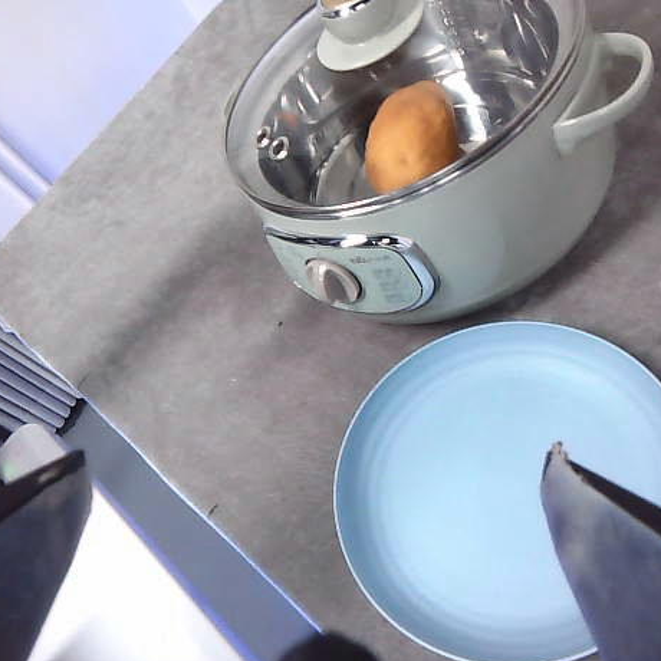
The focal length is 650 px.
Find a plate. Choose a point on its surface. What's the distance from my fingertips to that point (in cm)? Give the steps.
Where the fingertips would meet: pixel (318, 467), depth ≈ 13.4 cm
Plate: pixel (516, 490), depth ≈ 37.5 cm
Forward = object depth - fingertip depth = 37.5 - 13.4 = 24.1 cm
Right of the fingertips ≈ 11.4 cm
Down from the fingertips ≈ 6.0 cm
Distance = sqrt(forward^2 + right^2 + down^2) = sqrt(24.1^2 + 11.4^2 + 6.0^2) = 27.3 cm
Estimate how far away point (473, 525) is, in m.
0.376
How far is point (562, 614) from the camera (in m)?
0.330
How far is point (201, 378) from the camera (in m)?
0.544
